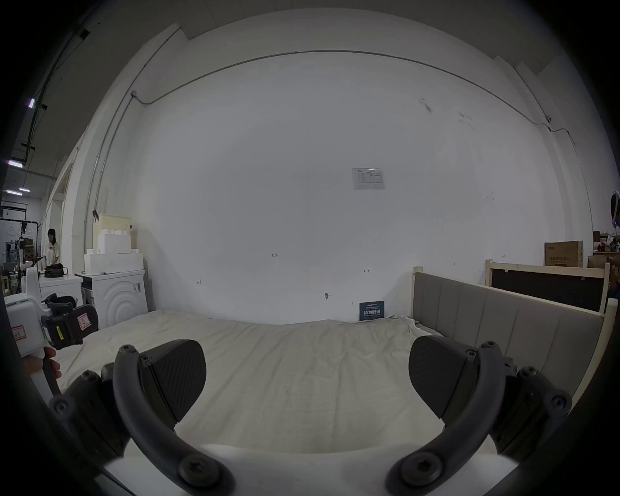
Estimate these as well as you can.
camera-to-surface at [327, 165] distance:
4.0 ft.
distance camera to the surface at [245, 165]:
4.1 ft.
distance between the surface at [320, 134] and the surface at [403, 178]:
2.3 ft.
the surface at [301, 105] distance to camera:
4.1 ft.
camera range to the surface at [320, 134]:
4.0 ft.
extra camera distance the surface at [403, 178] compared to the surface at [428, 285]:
1.0 ft.
